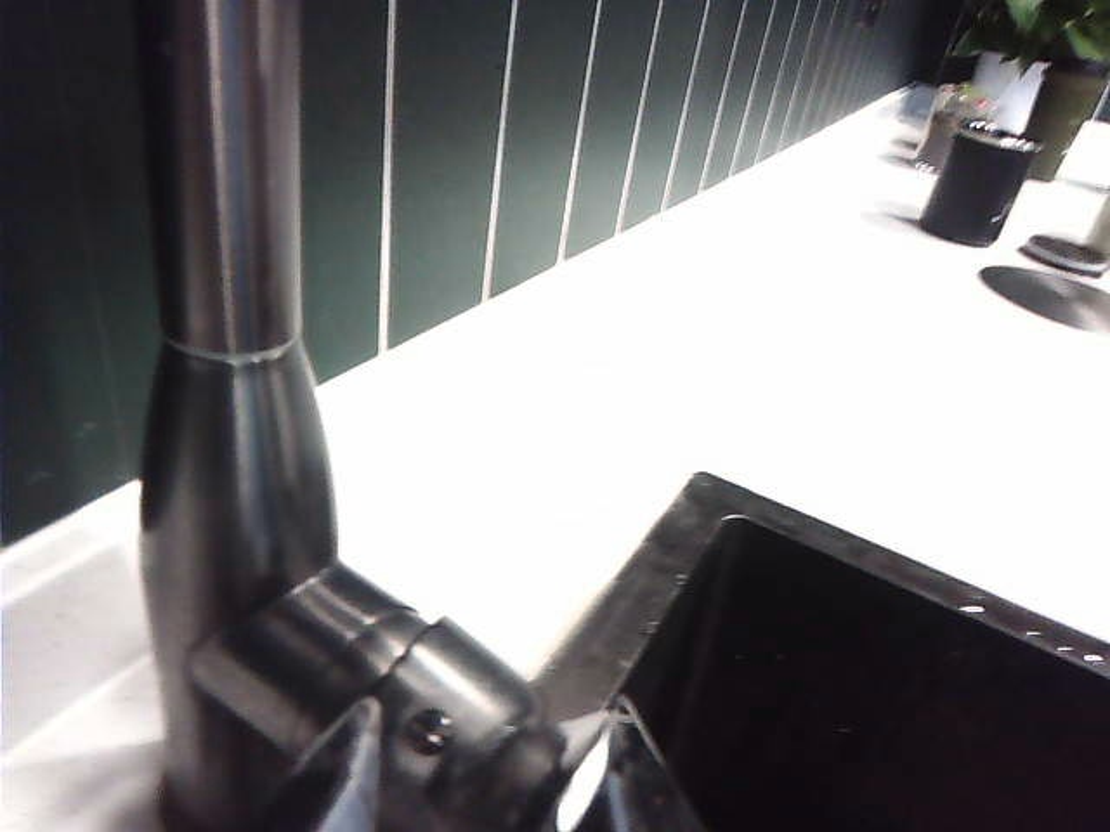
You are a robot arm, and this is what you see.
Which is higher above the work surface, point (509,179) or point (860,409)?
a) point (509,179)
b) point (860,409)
a
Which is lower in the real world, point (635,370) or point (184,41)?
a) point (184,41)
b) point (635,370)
b
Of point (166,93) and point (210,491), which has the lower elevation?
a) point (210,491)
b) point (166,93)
a
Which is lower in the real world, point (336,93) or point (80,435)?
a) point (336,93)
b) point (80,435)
b
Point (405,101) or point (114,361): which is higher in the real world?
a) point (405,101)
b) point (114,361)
a
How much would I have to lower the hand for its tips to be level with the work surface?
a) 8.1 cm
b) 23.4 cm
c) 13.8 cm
c
